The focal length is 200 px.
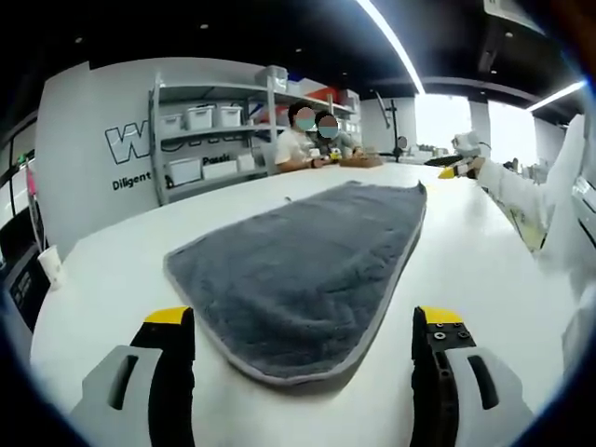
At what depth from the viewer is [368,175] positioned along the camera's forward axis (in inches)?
39.55

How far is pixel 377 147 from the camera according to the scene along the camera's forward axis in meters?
5.79

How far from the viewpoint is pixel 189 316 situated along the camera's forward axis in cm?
9.2

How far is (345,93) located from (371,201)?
5417 millimetres

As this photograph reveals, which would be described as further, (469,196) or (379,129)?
(379,129)

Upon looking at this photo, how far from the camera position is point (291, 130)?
1633 millimetres

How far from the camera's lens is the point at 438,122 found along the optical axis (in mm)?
4468

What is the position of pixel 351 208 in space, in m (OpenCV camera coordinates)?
(0.115, -0.035, 0.447)

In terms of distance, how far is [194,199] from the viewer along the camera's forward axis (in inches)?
30.03

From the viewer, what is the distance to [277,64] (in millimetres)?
2789

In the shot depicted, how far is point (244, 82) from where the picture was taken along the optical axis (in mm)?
2524

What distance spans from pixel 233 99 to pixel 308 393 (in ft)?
10.56

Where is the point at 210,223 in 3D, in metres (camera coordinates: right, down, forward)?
(-0.220, 0.002, 0.443)

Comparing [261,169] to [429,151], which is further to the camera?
[429,151]

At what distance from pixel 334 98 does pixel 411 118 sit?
8.866 feet

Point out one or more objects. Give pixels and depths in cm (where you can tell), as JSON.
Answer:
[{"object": "white table", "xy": [112, 270]}, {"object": "paper cup", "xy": [49, 264]}, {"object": "dark grey towel", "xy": [307, 270], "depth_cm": 23.0}]

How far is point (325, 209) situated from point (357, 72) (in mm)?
4814

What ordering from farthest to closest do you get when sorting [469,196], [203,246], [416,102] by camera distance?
[416,102] > [469,196] > [203,246]
